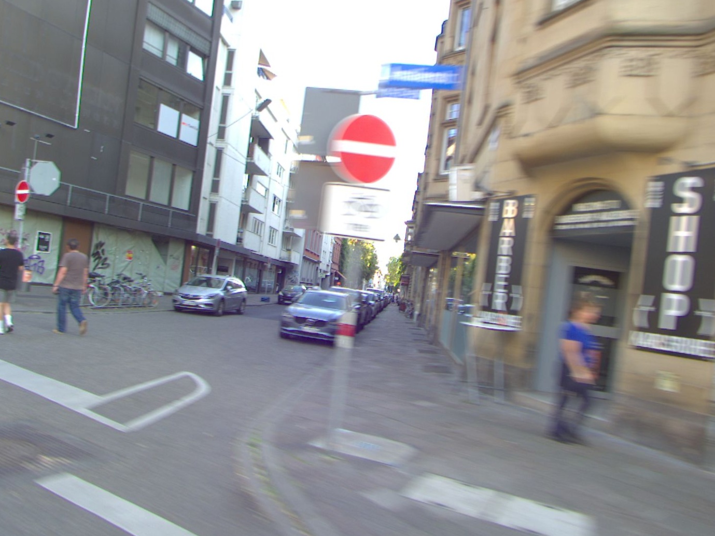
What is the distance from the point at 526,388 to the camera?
7784 mm

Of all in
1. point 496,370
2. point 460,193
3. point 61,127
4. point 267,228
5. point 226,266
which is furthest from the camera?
point 267,228

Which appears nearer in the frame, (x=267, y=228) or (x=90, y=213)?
(x=90, y=213)

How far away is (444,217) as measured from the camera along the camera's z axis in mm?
9854

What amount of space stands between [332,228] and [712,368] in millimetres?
4299

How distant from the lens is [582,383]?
5.67m

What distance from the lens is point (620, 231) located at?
6.91m

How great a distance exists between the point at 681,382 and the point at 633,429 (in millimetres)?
749

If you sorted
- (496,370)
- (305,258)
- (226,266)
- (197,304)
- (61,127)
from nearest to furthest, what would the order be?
(496,370) → (197,304) → (61,127) → (226,266) → (305,258)

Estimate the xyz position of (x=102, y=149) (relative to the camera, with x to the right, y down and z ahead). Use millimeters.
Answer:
(-10442, -4702, 20518)

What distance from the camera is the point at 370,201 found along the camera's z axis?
14.4 feet

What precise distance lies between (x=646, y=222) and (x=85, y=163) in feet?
65.6

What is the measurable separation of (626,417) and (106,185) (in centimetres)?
2053

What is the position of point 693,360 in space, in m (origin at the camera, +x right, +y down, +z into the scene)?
(3.60, 0.96, 5.72)

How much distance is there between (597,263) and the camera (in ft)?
26.6

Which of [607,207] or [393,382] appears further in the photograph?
[393,382]

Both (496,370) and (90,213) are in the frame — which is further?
(90,213)

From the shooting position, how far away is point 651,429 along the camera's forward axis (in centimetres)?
590

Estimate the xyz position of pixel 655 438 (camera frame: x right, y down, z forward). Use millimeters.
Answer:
(3303, 1837, 5863)

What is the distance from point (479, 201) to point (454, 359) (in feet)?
12.6

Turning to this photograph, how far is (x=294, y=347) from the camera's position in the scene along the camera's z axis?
1242 cm

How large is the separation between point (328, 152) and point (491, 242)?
4771 millimetres

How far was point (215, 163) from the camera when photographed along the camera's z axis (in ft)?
98.9
